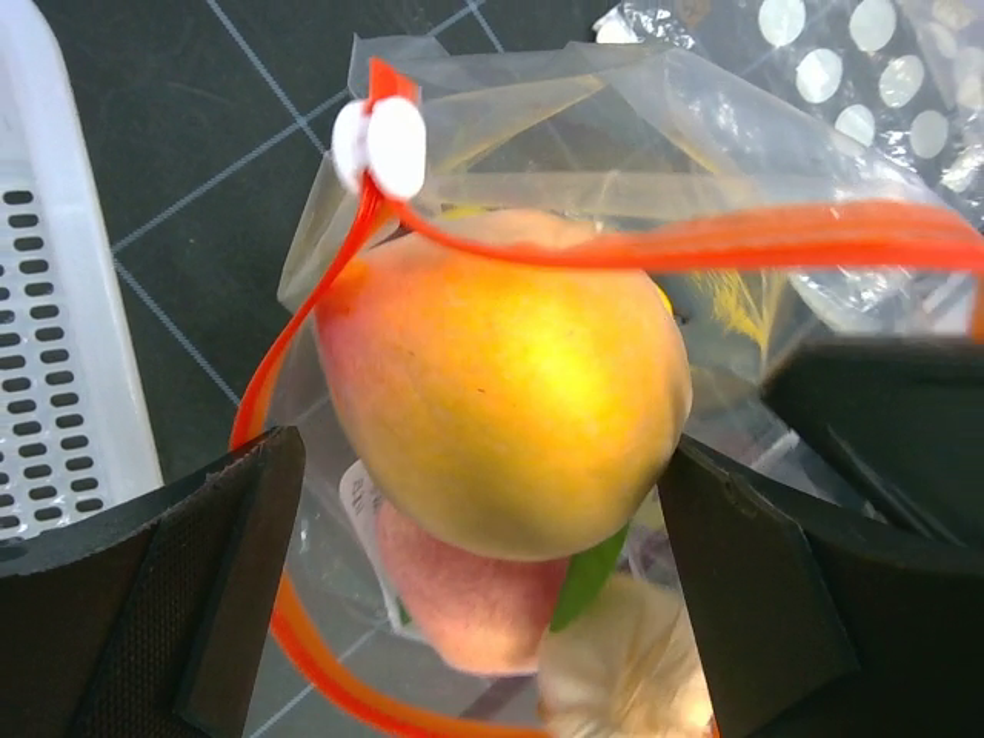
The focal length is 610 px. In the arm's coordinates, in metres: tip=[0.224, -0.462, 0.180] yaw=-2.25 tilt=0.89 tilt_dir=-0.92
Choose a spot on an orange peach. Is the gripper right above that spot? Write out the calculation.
Orange peach: pixel (508, 398)
Spot straight below the gripper: (479, 446)
Error right in the image ~ -0.005 m (measured parallel to the ground, though from here the point appears right of the landing spot)
Error up in the image ~ 0.014 m
Image right, in the arm's axes = (cos(yaw), sin(yaw)) = (cos(-2.25), sin(-2.25)) = (-0.628, -0.778)
Image up, in the arm's axes = (-sin(yaw), cos(yaw)) = (0.778, -0.628)
Move = error right * image right + error up * image up = -0.005 * (-0.628, -0.778) + 0.014 * (0.778, -0.628) = (0.014, -0.005) m
Goal = tip + move = (0.224, -0.462) + (0.014, -0.005) = (0.238, -0.467) m
Distance to move = sqrt(0.014**2 + (-0.005)**2) = 0.015 m
Lined up (within 0.02 m)? 0.015 < 0.02, so yes
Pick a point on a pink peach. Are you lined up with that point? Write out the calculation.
Pink peach: pixel (462, 608)
Spot straight below the gripper: (479, 446)
Error right in the image ~ -0.004 m
Error up in the image ~ -0.041 m
Image right, in the arm's axes = (cos(yaw), sin(yaw)) = (cos(-2.25), sin(-2.25)) = (-0.628, -0.778)
Image up, in the arm's axes = (-sin(yaw), cos(yaw)) = (0.778, -0.628)
Move = error right * image right + error up * image up = -0.004 * (-0.628, -0.778) + (-0.041) * (0.778, -0.628) = (-0.029, 0.029) m
Goal = tip + move = (0.224, -0.462) + (-0.029, 0.029) = (0.195, -0.433) m
Distance to move = sqrt((-0.029)**2 + 0.029**2) = 0.041 m
Lined up (within 0.02 m)? 0.041 >= 0.02, so no
